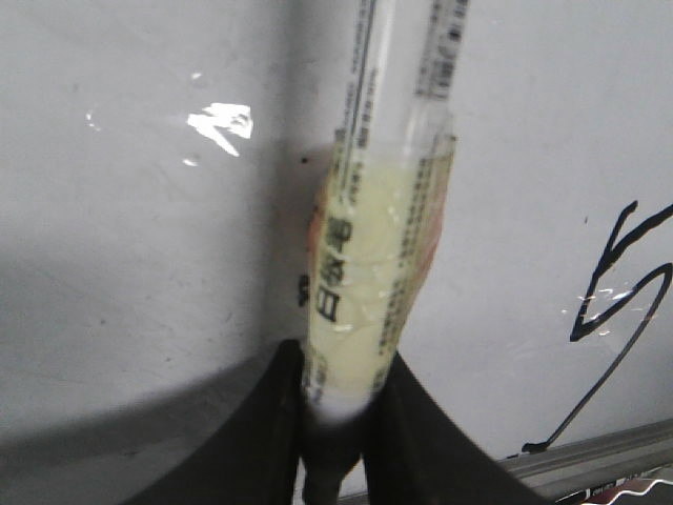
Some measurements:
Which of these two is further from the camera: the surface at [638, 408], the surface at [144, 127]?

the surface at [638, 408]

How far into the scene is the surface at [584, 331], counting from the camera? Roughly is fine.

about 17 cm

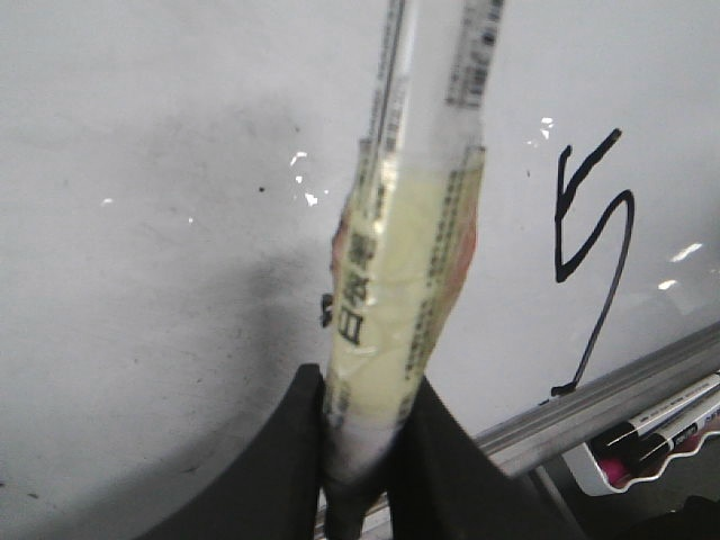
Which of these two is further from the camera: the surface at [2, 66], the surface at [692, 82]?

the surface at [692, 82]

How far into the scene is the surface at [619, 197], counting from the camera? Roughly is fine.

about 20 cm

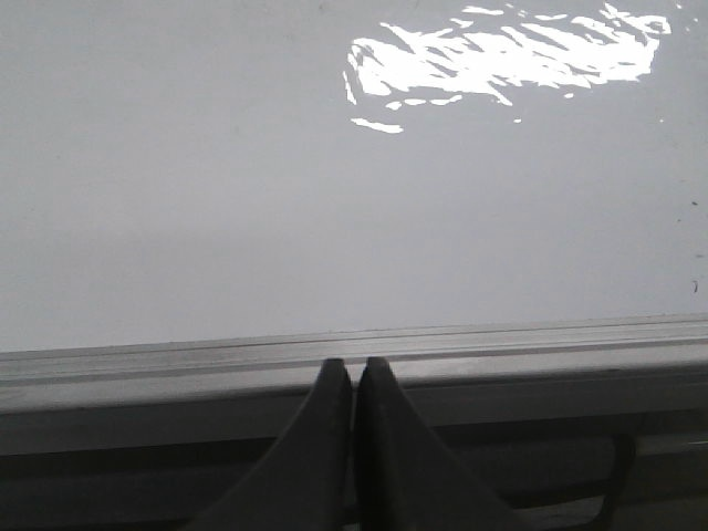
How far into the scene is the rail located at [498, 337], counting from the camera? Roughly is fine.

about 19 cm

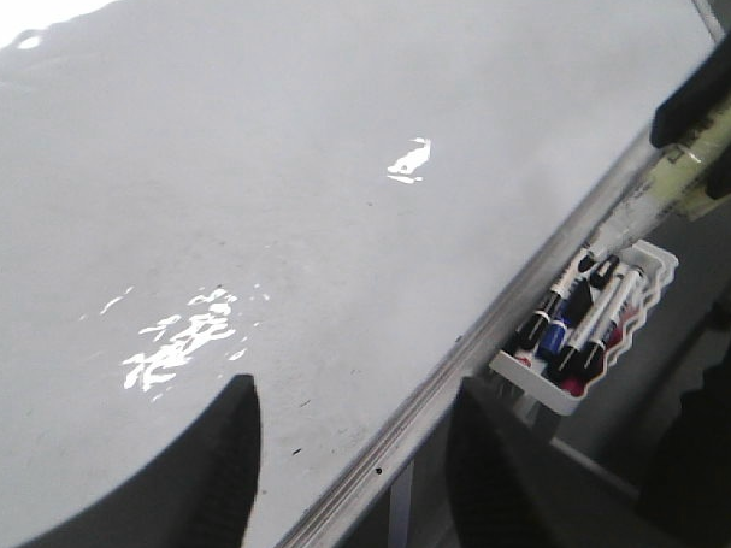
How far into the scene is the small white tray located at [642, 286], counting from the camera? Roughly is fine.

about 57 cm

